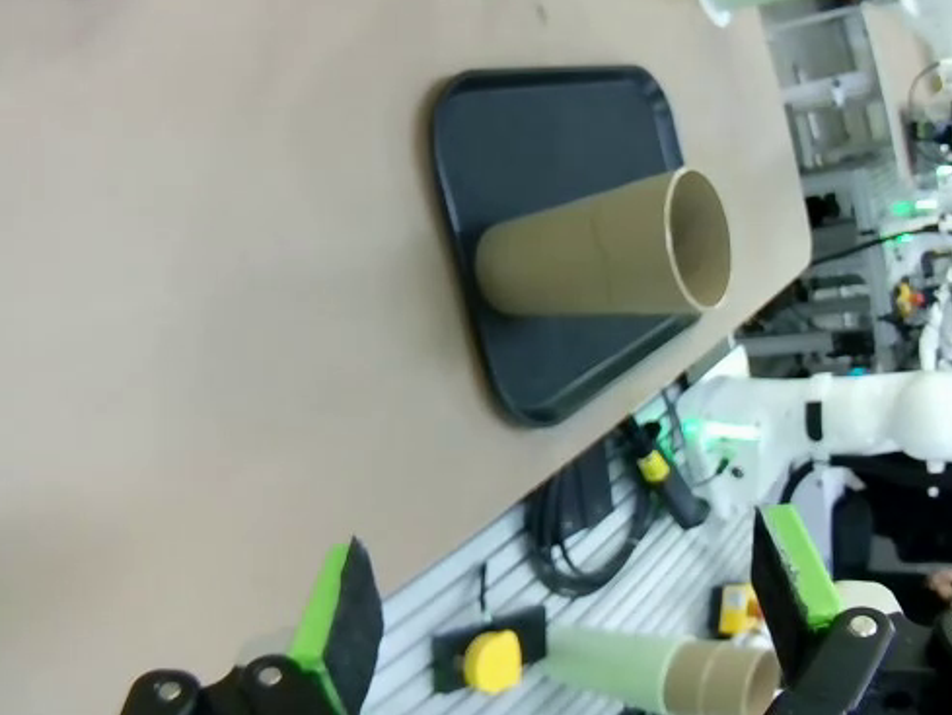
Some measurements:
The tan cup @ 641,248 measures 74 mm across.
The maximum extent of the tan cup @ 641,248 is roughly 168 mm.
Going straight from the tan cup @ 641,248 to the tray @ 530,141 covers 195 mm.
